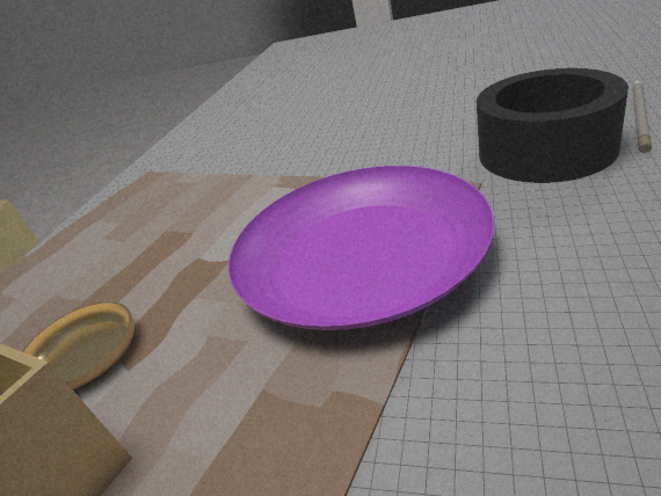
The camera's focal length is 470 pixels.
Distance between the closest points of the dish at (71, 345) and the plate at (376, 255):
66 mm
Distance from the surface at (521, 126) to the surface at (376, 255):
137 mm
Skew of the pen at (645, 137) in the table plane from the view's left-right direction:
65°
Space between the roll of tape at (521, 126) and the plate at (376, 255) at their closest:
49 mm
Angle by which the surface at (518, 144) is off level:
90°
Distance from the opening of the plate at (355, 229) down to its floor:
20 mm
